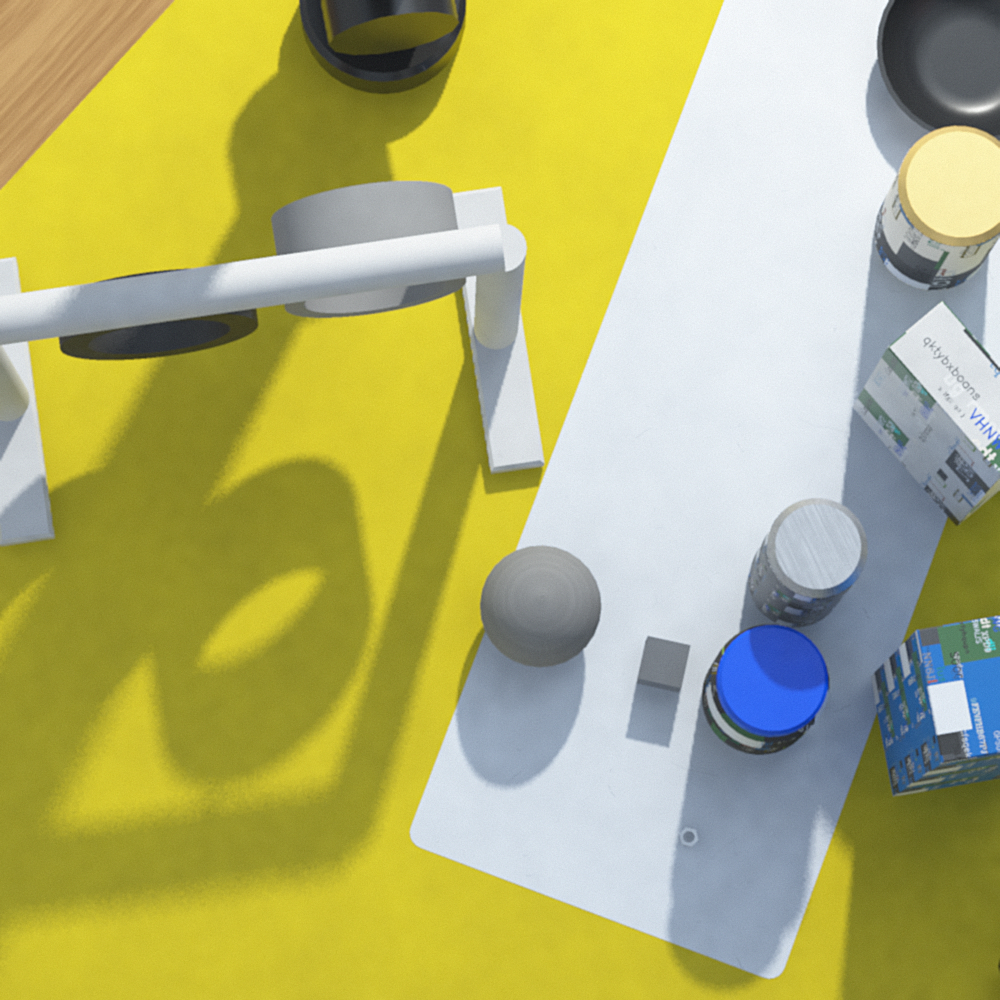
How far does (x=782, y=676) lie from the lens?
204.6 cm

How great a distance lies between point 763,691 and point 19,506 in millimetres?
429

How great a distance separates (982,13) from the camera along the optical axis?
220.1cm

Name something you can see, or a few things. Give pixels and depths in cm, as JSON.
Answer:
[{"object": "jar", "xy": [765, 689], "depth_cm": 204.5}]

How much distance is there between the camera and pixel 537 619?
81.96 inches

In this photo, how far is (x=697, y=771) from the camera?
2.135m

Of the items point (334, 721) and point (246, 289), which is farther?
point (334, 721)

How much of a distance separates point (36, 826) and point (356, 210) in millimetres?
401

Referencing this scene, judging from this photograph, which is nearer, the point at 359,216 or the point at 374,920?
the point at 359,216

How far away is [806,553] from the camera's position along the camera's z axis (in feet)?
6.625

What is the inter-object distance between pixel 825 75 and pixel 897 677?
1.225 feet

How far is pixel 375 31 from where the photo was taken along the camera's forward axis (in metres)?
2.087

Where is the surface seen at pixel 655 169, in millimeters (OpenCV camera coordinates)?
(88, -187, 2188)

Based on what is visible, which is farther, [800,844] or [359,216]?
[800,844]

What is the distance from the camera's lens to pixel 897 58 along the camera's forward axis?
7.179ft

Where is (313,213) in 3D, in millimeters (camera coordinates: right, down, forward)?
(-96, -148, 1990)

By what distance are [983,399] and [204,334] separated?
0.420m

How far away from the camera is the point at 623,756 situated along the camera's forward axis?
2136 millimetres
